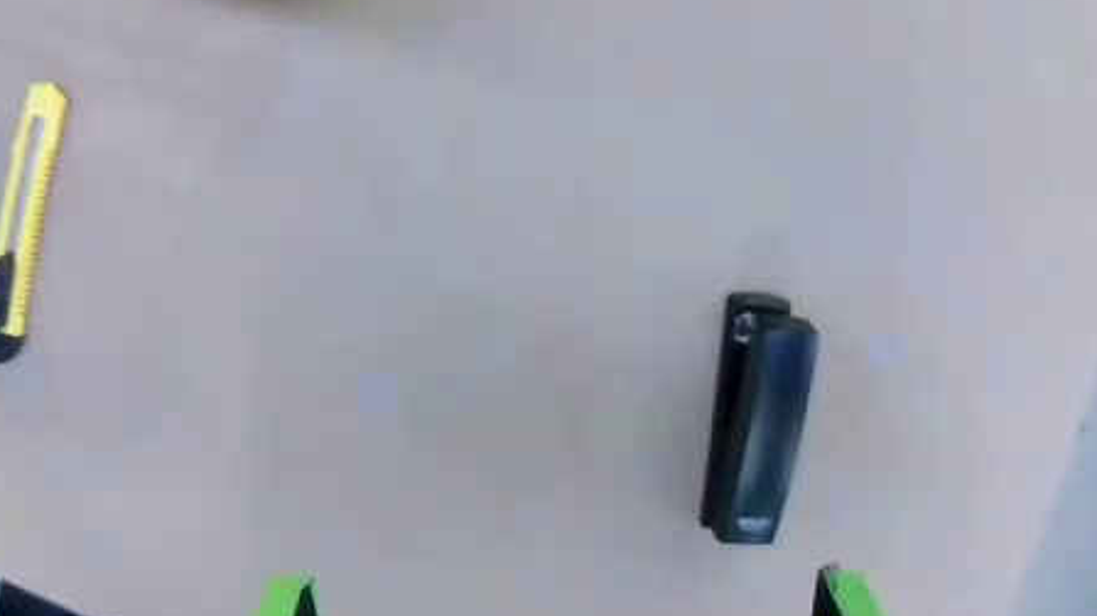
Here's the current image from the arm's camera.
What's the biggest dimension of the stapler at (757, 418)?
11.8 cm.

